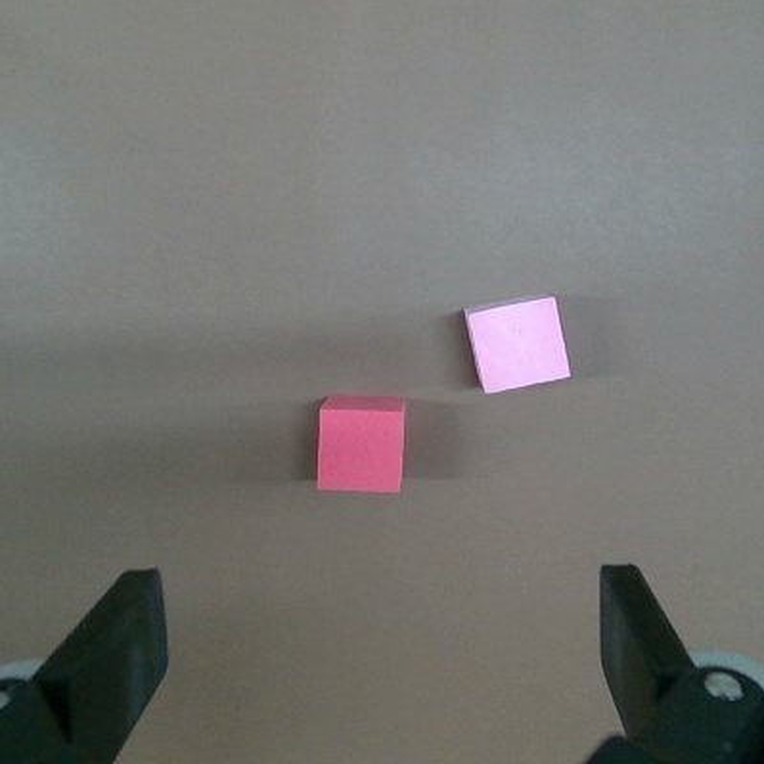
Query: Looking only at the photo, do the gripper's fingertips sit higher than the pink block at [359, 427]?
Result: No.
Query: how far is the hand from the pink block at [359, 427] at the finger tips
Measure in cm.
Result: Approximately 37.0 cm.
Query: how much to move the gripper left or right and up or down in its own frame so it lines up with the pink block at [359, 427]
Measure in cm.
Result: Left 3.9 cm; down 6.9 cm.
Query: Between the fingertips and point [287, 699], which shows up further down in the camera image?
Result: Point [287, 699].
